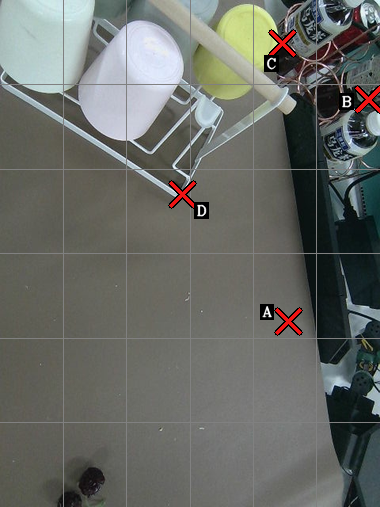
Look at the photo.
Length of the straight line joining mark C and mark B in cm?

15.3 centimeters

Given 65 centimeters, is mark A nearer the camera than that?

yes

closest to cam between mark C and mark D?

mark D

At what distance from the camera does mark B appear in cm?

55.3 centimeters

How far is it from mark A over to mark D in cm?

23.3 centimeters

